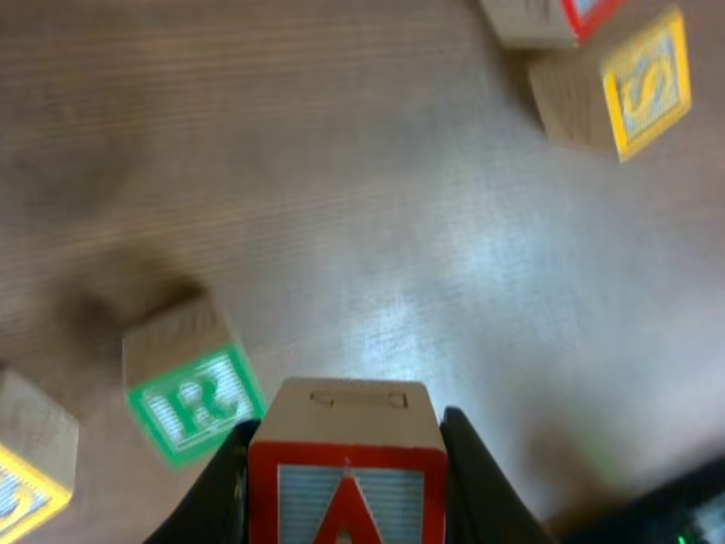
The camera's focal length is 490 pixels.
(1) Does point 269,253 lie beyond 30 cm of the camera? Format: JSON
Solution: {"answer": false}
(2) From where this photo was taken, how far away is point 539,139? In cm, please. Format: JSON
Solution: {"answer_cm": 18}
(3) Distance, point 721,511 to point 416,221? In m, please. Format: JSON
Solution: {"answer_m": 0.33}
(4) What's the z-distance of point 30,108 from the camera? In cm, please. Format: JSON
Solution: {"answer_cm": 11}
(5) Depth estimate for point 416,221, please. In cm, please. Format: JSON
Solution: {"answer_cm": 17}
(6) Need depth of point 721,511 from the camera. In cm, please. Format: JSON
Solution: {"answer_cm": 34}
